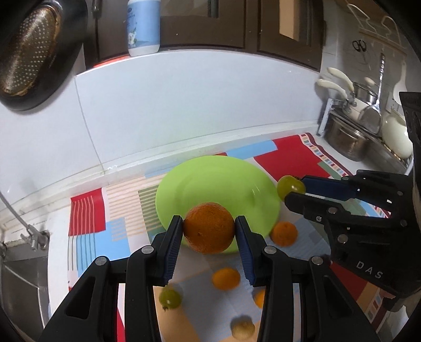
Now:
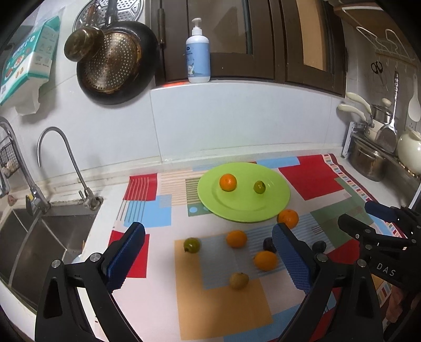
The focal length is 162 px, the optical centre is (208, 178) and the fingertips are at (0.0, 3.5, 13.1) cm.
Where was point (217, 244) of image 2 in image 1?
[203, 288]
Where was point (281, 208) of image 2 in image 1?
[273, 221]
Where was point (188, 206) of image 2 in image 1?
[149, 235]
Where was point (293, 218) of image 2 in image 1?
[292, 235]
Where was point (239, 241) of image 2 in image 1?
[230, 281]
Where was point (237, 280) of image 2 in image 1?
[243, 334]
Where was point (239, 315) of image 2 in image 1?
out of view
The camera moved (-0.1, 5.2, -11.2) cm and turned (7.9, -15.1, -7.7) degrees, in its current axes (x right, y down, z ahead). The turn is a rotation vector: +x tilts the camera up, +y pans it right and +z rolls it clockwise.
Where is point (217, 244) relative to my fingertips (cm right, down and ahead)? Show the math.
In image 1: (203, 288)
Lens distortion: too large to triangulate
Depth by eye ~ 27.0 cm
Right of the camera ~ 1.7 cm
Down from the camera ~ 11.6 cm
From the fingertips = (right, down, depth) - fingertips = (1.7, 11.6, 27.0) - (0.0, 3.5, 13.1) = (1.7, 8.1, 13.9) cm
Between the fingers? no
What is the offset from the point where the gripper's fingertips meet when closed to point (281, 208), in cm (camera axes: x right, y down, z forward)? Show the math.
In image 1: (273, 221)
Lens distortion: small
Corrected for the turn = (273, 221) rotated by (-7.9, 15.1, 7.7) degrees = (326, 269)
Parallax in y = 269 - 208 = 61 px
Pixels from centre = 269 - 178 = 91 px
Depth = (focal length * move down - pixels from centre * move ahead) / parallax = (162 * 5.2 - 91 * (-11.2)) / 61 = (842.4 - (-1019.2)) / 61 = 1861.6 / 61 = 30.5 cm
Right of the camera ~ 15.0 cm
Down from the camera ~ 6.2 cm
From the fingertips = (right, down, depth) - fingertips = (15.0, 6.2, 30.5) - (0.0, 3.5, 13.1) = (15.0, 2.7, 17.4) cm
Between the fingers? no
